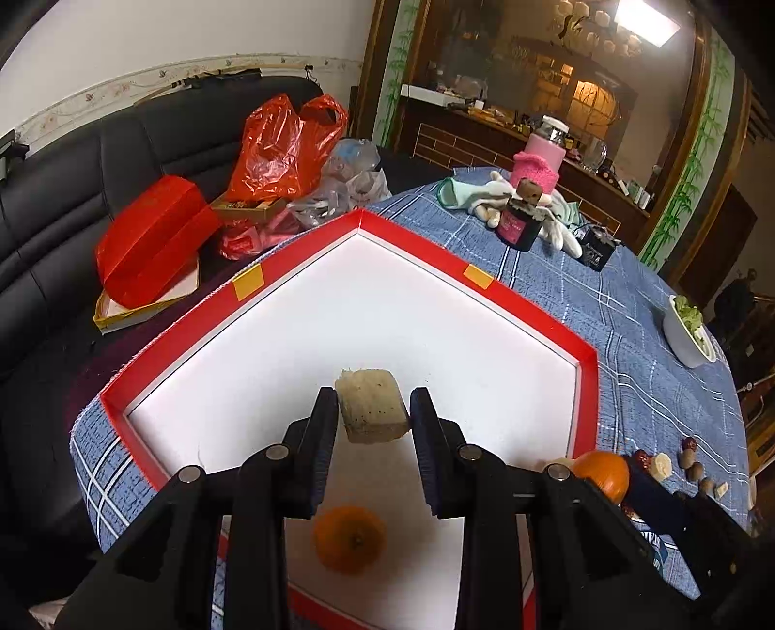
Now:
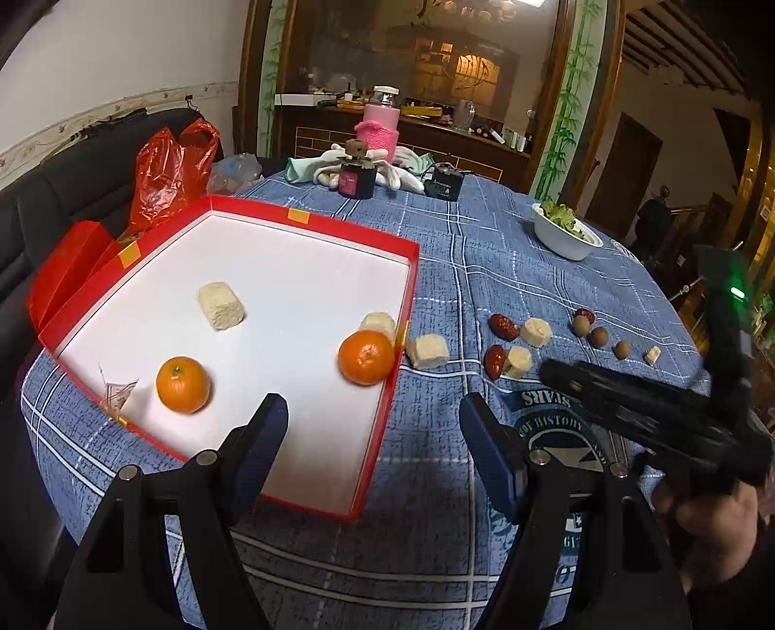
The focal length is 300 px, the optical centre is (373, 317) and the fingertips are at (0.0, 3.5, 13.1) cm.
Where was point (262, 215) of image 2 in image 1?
[427, 257]
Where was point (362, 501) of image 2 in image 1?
out of view
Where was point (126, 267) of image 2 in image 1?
[243, 298]
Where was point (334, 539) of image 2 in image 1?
out of view
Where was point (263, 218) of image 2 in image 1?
[427, 261]
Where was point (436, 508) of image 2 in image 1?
out of view
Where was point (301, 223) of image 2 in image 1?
[477, 286]
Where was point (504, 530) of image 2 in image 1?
out of view
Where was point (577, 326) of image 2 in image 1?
[684, 459]
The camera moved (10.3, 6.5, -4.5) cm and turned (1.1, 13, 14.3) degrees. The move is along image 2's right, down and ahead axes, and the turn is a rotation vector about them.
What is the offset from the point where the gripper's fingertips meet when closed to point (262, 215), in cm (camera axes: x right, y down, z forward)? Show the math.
In image 1: (427, 257)
Lens distortion: too large to triangulate
Estimated depth: about 31.1 cm
Right of the camera: about -12.7 cm
Down from the camera: about -11.6 cm
From the fingertips = (right, down, depth) - fingertips = (-12.7, -11.6, 31.1) - (0.0, 3.5, 13.1) = (-12.7, -15.1, 18.0) cm
Is that point where the fingertips would close? no
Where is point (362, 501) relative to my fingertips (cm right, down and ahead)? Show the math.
In image 1: out of view, so can't triangulate
Estimated depth: about 11.9 cm
Right of the camera: about -0.5 cm
Down from the camera: about 8.5 cm
From the fingertips = (right, down, depth) - fingertips = (-0.5, 8.5, 11.9) - (0.0, 3.5, 13.1) = (-0.5, 5.0, -1.2) cm
Is that point where the fingertips would close? no
